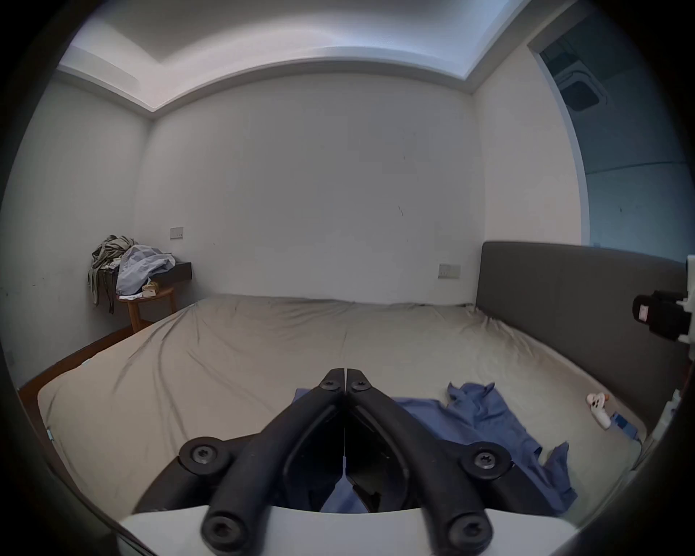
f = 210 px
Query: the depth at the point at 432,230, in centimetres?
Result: Approximately 130.3 cm.
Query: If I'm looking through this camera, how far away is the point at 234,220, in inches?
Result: Approximately 51.4 in.
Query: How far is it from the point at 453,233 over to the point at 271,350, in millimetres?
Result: Approximately 1323 mm.
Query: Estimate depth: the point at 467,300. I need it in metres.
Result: Approximately 1.374 m.
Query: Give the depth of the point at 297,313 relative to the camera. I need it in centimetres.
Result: Approximately 112.6 cm.
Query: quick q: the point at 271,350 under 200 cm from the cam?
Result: Yes.
